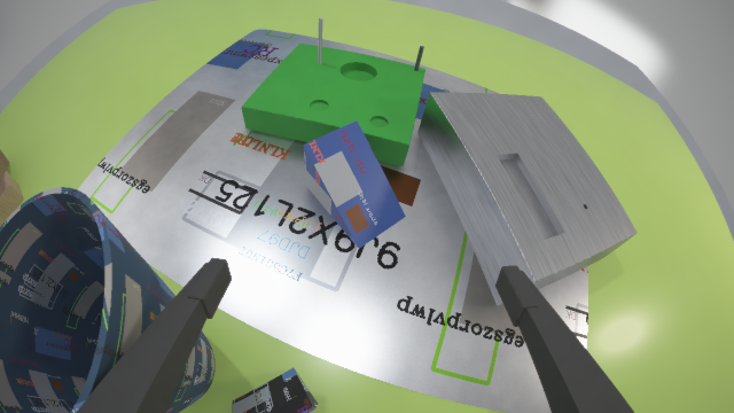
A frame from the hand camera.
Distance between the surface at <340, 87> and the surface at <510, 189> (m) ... 0.18
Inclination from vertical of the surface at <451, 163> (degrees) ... 0
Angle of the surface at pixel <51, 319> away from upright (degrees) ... 5
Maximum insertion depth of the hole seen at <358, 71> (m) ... 0.01
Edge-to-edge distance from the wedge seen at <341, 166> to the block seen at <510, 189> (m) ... 0.04
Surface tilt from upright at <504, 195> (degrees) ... 90
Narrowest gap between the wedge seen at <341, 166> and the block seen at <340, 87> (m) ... 0.01
